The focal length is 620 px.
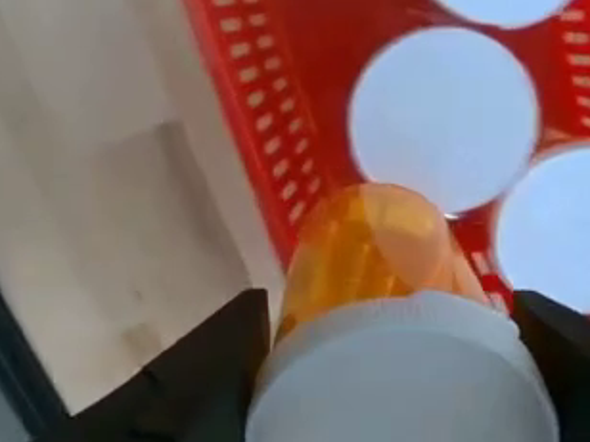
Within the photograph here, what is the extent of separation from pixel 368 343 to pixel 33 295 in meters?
0.20

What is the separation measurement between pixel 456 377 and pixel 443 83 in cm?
8.5

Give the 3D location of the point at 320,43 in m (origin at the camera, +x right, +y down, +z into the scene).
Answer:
(0.009, -0.059, 0.204)

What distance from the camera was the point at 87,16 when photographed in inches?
8.30

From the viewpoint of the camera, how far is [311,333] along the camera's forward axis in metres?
0.08

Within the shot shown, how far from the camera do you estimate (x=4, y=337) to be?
9.89 inches

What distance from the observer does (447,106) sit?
0.14 m

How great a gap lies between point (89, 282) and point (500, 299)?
15.7 centimetres

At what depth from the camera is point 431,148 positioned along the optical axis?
145mm

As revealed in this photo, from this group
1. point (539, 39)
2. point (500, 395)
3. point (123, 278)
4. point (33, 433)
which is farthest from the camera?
point (33, 433)

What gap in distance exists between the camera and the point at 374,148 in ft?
0.48

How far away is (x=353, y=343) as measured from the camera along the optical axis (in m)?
0.08

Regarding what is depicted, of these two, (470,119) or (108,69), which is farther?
(108,69)

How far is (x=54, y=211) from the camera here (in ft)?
0.77

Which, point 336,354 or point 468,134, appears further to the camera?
point 468,134

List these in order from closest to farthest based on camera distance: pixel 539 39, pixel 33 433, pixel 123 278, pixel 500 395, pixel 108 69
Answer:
pixel 500 395 < pixel 539 39 < pixel 108 69 < pixel 123 278 < pixel 33 433

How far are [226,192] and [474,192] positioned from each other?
0.10 meters

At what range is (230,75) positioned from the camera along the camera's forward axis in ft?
0.51

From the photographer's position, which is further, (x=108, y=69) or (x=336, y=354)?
(x=108, y=69)

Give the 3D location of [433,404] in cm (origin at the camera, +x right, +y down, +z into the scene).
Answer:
(1.8, 2.3, 7.8)

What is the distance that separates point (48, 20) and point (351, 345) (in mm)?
182

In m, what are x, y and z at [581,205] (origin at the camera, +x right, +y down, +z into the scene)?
(0.066, -0.003, 0.138)

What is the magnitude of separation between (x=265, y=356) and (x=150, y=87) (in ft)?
0.48
